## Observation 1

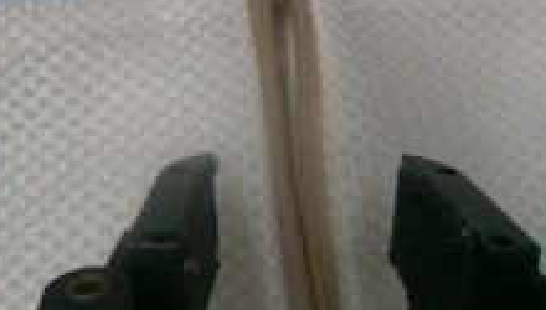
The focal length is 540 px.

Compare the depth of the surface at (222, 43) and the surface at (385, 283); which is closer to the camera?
The surface at (385, 283).
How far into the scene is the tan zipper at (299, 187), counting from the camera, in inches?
5.1 inches.
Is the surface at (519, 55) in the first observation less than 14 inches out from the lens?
Yes.
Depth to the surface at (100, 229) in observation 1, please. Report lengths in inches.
4.4 inches.
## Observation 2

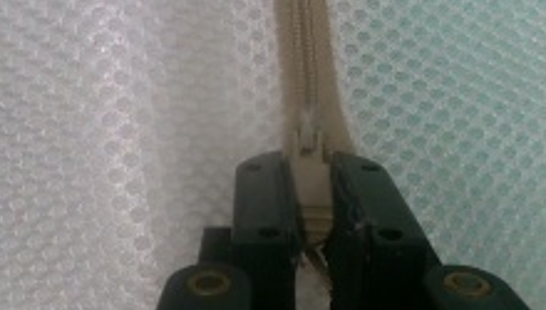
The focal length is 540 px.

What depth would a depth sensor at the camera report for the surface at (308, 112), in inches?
4.3 inches.
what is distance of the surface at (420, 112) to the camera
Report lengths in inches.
5.4 inches.
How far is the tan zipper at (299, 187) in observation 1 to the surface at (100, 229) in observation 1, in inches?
1.8 inches.
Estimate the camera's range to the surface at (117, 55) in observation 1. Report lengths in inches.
5.4 inches.
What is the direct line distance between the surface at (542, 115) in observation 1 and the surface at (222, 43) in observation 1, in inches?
3.3 inches.
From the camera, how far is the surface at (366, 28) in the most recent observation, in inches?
5.3 inches.
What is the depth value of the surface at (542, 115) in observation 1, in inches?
5.5 inches.
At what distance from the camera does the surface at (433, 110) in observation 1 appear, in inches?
5.5 inches.
